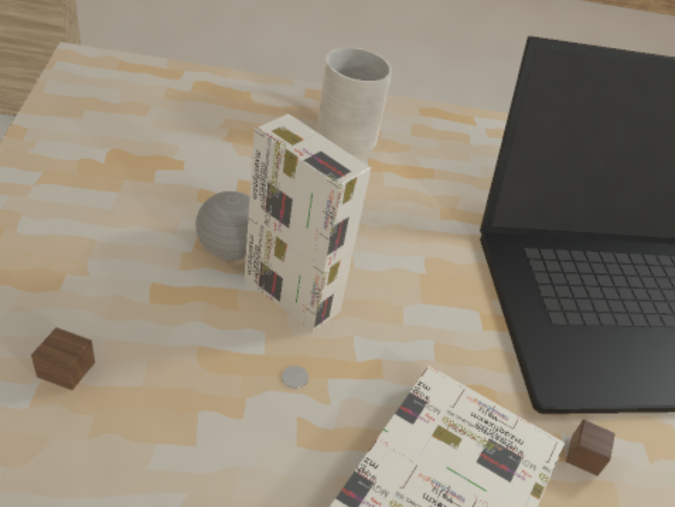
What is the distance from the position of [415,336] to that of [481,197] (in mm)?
251

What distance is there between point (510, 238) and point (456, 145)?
0.193 metres

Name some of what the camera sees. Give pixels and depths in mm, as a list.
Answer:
- mug (353, 99): 808 mm
- coin (295, 377): 609 mm
- cube (590, 448): 560 mm

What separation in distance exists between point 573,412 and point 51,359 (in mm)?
442

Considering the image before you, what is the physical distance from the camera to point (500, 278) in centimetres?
72.1

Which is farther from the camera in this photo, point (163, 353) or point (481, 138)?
point (481, 138)

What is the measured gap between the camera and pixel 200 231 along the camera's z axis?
670 mm

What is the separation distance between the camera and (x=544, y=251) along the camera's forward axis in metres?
0.762

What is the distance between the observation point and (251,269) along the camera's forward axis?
67.0cm

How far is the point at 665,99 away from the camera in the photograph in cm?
71.2

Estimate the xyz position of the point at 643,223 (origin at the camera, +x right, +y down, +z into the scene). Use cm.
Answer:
(36.1, -3.7, 78.8)

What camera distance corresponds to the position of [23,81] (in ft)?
6.004

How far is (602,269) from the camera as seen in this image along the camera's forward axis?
2.472 feet

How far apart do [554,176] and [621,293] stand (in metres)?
0.149

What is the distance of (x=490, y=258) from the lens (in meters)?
0.744

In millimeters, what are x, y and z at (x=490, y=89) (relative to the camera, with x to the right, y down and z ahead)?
(537, -575, 2412)
